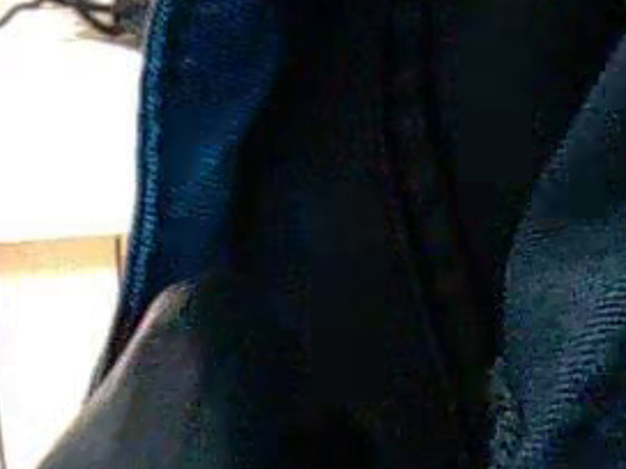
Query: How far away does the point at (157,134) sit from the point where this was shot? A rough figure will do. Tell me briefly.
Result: The estimated depth of the point at (157,134) from the camera is 0.10 metres.
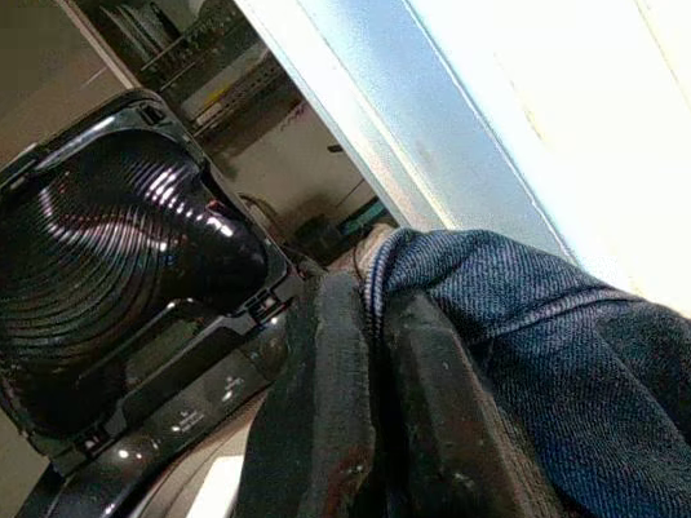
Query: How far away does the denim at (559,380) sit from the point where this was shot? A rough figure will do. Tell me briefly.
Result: The estimated depth of the denim at (559,380) from the camera is 0.09 metres.
